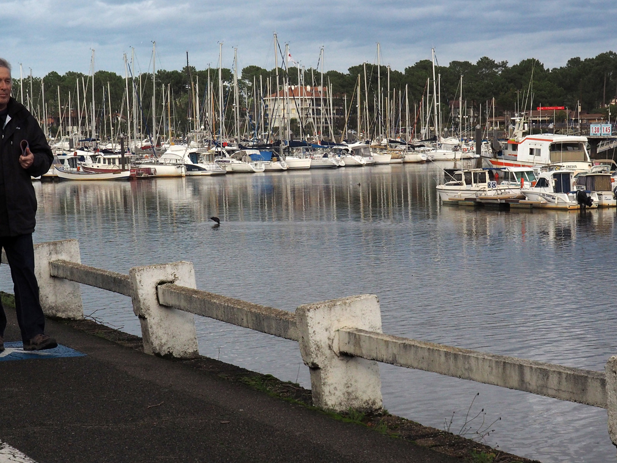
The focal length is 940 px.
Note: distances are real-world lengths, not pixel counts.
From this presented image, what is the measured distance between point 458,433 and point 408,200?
144 feet

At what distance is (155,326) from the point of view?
7835 millimetres

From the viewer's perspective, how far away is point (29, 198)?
7.52 meters

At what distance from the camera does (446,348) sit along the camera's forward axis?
18.4 ft

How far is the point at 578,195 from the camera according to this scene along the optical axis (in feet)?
140

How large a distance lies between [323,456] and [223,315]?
6.59ft

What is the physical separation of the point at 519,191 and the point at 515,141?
21973 millimetres

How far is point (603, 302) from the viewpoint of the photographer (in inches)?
805

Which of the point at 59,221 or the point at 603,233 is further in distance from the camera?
the point at 59,221

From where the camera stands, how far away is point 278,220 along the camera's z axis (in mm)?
42969

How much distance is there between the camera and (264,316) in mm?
6717

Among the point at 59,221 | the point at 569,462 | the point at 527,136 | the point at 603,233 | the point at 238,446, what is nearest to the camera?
the point at 238,446

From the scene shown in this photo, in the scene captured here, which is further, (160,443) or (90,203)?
(90,203)

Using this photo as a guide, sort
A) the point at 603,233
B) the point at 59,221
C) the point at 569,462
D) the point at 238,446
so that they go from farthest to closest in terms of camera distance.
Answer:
the point at 59,221 → the point at 603,233 → the point at 569,462 → the point at 238,446

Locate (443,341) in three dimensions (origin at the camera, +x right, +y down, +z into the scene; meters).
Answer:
(2.29, 1.86, 16.04)

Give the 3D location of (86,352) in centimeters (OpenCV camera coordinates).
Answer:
(-187, 102, 794)

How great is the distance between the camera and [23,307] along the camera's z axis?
7703 millimetres

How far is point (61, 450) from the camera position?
207 inches

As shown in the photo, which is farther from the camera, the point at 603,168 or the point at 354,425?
the point at 603,168

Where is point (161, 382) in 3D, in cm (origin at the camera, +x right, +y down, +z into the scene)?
(-109, 111, 697)

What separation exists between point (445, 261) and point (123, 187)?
4873 centimetres

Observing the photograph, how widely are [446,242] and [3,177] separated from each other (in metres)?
25.9

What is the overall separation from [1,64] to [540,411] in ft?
23.9
